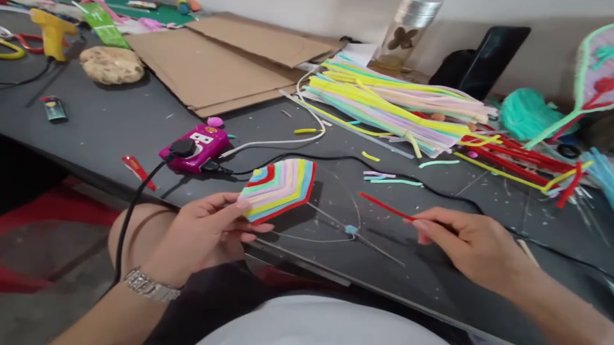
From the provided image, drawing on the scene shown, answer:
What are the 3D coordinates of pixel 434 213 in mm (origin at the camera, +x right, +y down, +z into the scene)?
(141, 61, 285)

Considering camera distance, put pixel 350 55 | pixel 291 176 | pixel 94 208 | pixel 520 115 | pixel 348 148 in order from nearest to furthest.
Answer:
pixel 291 176, pixel 348 148, pixel 520 115, pixel 350 55, pixel 94 208

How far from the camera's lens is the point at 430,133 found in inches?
17.03

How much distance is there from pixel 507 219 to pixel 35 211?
0.98 metres

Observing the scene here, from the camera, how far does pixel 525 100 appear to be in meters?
0.51

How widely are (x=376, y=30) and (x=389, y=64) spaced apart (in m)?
0.14

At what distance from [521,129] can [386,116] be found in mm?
271

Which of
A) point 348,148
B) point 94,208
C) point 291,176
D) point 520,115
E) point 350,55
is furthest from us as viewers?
point 94,208

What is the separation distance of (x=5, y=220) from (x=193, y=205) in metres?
0.62

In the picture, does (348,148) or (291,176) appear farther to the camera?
(348,148)

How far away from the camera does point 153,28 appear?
1.838 feet

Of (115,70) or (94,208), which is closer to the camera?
(115,70)

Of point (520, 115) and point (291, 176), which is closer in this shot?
point (291, 176)

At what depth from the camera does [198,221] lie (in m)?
0.26

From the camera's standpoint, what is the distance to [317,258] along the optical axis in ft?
1.02

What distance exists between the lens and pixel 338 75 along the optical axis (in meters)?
0.50

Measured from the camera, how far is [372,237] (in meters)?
0.34

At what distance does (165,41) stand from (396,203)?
639 mm

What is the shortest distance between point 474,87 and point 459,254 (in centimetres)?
48.5

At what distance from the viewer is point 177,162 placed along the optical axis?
347 millimetres

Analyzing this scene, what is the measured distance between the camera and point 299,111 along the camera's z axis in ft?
1.58

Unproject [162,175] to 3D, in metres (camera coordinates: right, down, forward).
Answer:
(-0.216, 0.006, 0.364)

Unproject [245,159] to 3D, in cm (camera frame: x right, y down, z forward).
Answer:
(-9.9, -2.7, 39.3)
